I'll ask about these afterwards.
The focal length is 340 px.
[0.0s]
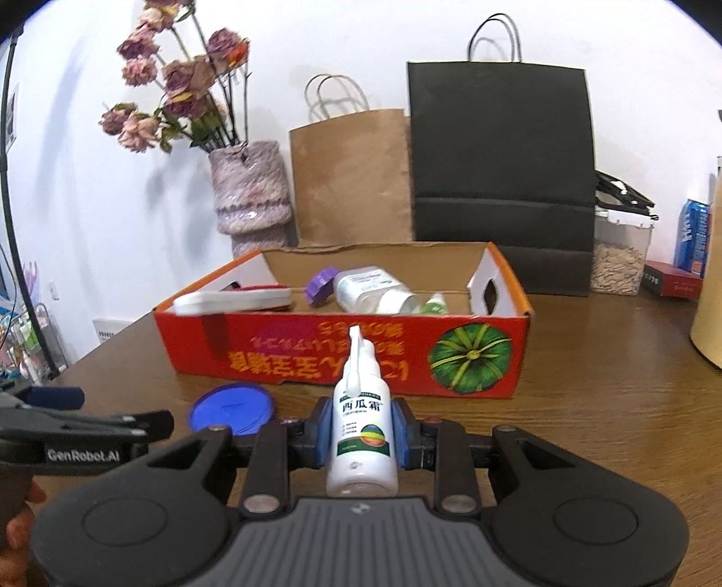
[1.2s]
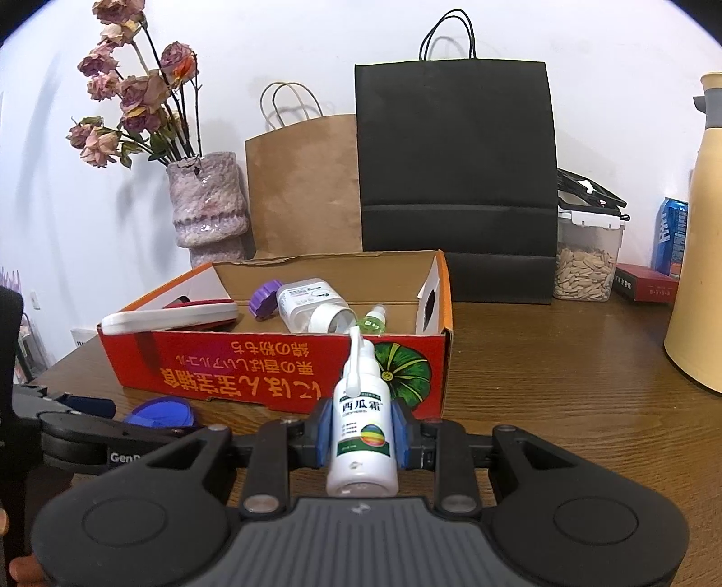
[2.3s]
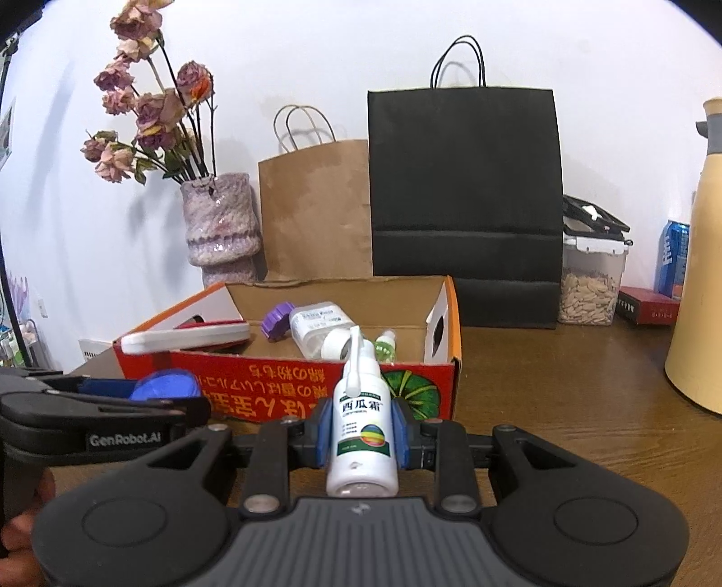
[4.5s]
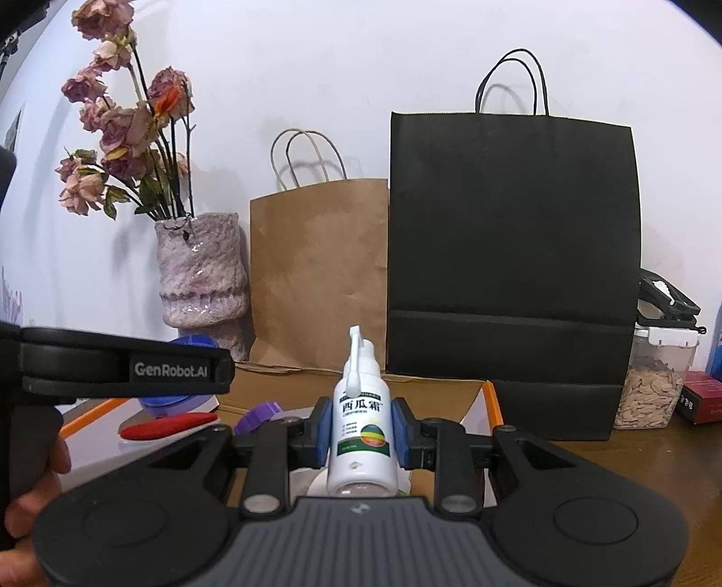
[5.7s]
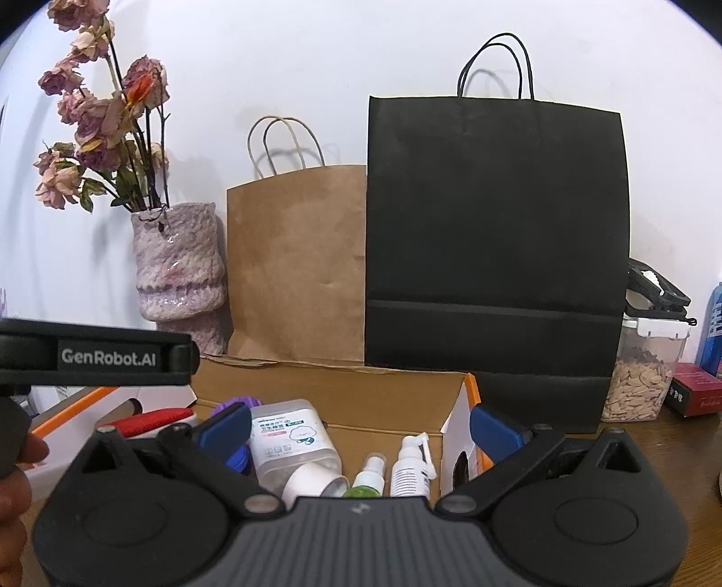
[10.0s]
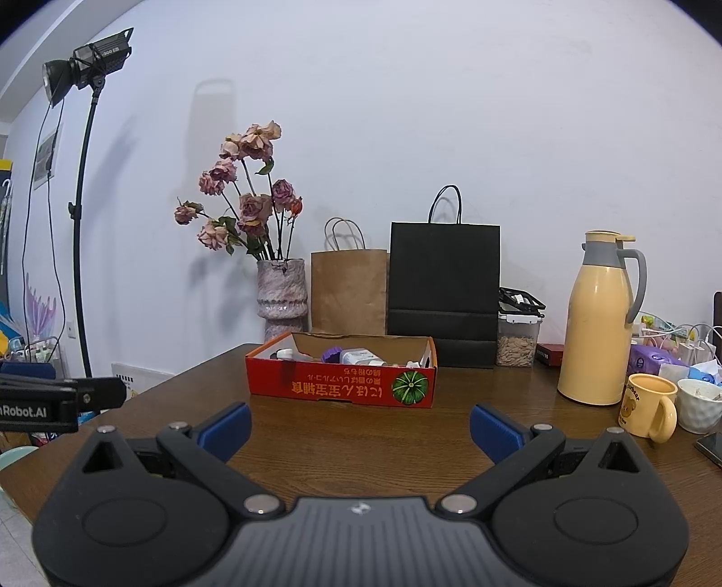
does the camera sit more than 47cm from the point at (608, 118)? yes
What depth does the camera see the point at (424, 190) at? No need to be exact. 79cm
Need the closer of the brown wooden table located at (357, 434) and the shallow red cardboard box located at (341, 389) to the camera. the brown wooden table
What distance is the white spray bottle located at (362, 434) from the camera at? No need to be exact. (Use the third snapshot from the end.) 11cm
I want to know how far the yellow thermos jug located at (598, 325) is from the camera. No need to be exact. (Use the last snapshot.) 47cm
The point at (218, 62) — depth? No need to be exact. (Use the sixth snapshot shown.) 82cm
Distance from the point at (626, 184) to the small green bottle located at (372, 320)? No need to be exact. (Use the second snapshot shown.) 48cm
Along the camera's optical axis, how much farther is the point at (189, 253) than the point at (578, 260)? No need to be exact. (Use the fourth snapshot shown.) 12cm
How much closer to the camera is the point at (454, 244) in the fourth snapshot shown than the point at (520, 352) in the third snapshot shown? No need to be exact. 6cm
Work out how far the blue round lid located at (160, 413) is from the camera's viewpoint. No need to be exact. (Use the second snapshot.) 22cm
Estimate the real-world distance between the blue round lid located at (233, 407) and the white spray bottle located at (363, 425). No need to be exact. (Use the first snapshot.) 15cm
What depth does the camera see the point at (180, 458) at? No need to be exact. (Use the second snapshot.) 7cm
